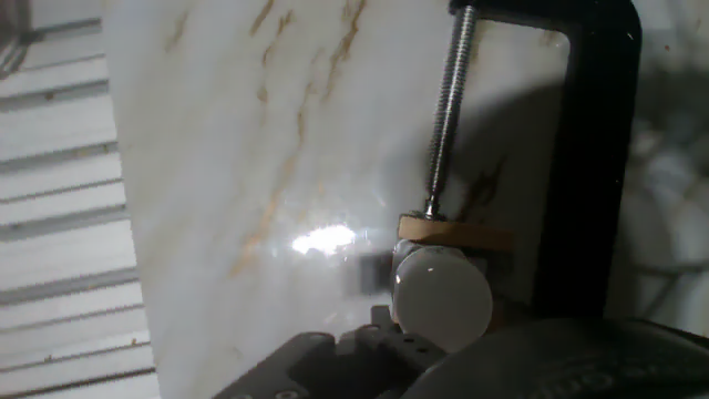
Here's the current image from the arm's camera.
What's the z-distance of point <295, 62> from the camera in centimeters? A rough figure will do. Tell me briefly.
Answer:
36 cm from the camera.
How much distance separates the camera from point <31, 105> in centimeters? A rough figure will do. Tell me briefly.
Answer:
Depth: 36 cm.
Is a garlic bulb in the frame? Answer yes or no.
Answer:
no
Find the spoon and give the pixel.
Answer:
No spoon in view, so I can't say.
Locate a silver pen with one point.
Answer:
I can't tell, because I don't see any silver pen.
